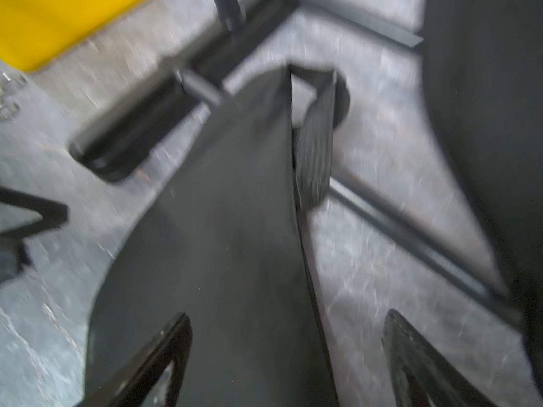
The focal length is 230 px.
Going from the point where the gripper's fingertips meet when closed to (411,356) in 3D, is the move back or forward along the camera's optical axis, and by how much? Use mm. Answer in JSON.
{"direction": "back", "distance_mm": 23}

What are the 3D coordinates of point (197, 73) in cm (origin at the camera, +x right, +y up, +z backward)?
(-6.9, 11.4, -21.5)

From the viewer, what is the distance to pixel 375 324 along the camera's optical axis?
0.159m

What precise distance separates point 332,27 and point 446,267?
262 mm

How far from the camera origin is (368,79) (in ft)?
0.753

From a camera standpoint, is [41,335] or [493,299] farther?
[41,335]

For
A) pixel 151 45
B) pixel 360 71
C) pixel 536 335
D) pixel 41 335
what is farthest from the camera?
pixel 151 45

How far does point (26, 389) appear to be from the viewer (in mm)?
179

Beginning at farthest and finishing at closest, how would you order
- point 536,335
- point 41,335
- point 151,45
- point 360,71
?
point 151,45
point 360,71
point 41,335
point 536,335

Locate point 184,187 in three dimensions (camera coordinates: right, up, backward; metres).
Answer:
(-0.067, 0.012, -0.182)

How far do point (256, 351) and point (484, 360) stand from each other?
5.82 inches

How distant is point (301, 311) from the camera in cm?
16.1

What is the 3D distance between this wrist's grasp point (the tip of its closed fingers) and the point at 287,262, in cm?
7.3

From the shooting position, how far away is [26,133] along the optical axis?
0.271 metres

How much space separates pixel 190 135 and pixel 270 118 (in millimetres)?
106

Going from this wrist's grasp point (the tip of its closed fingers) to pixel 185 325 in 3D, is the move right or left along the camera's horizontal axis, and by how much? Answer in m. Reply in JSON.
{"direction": "left", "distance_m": 0.040}

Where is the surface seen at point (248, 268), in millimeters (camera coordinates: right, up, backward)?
(-16, -44, -169)

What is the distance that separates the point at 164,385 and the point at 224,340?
0.079 m

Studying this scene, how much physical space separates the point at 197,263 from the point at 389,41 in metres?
0.278

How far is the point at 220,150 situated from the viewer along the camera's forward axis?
0.176 meters

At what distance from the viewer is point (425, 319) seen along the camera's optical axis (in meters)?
0.156

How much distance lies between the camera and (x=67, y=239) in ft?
0.709

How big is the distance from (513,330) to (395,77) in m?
0.218

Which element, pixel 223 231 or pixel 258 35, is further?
pixel 258 35

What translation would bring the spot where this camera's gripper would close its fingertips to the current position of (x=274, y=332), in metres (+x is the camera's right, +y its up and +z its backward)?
(-0.003, -0.034, -0.063)

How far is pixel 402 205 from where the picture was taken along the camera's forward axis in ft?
0.601

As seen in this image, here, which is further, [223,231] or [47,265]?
[47,265]
